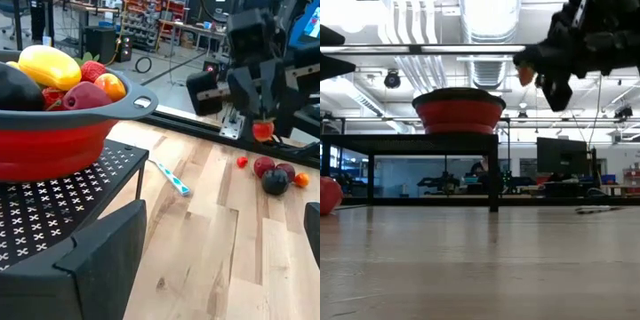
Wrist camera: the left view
Which side would I find the small knife at pixel (172, 178) on relative to my fingers, left or right? Left
Depth reading at the small knife at pixel (172, 178) in centimetres? ~44.7 cm
